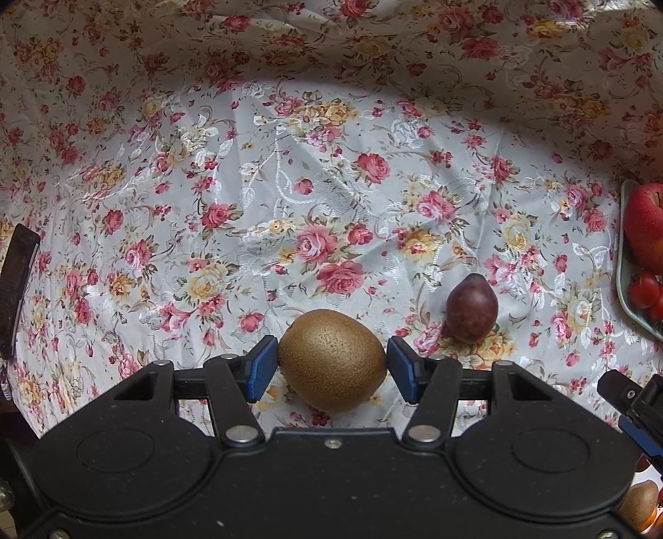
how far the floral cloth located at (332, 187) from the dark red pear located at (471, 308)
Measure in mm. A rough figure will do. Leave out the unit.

123

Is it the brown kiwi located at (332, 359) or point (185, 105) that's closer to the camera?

brown kiwi located at (332, 359)

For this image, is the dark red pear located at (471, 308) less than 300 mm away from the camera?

yes

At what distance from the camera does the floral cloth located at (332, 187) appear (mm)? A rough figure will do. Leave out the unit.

212

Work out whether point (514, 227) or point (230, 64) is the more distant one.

point (230, 64)

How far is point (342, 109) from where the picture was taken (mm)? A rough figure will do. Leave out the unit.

231

